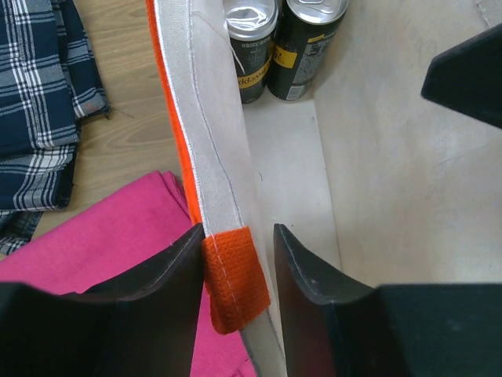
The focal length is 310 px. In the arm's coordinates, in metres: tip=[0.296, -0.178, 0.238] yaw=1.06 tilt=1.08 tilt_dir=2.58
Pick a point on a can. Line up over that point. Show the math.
Can: pixel (309, 23)
Going straight down, the gripper lands at: (239, 230)
Error right in the image: about 0.060 m
Error up in the image: about 0.178 m
Image right, in the arm's axes = (cos(yaw), sin(yaw)) = (cos(1.06), sin(1.06)) = (0.489, 0.872)
Image up, in the arm's axes = (-sin(yaw), cos(yaw)) = (-0.872, 0.489)
Move = error right * image right + error up * image up = 0.060 * (0.489, 0.872) + 0.178 * (-0.872, 0.489) = (-0.126, 0.139) m
New position = tip + move = (0.296, -0.178) + (-0.126, 0.139) = (0.170, -0.039) m
Length of the move = sqrt((-0.126)^2 + 0.139^2) = 0.188 m
Already lined up (within 0.02 m)? 0.188 >= 0.02, so no
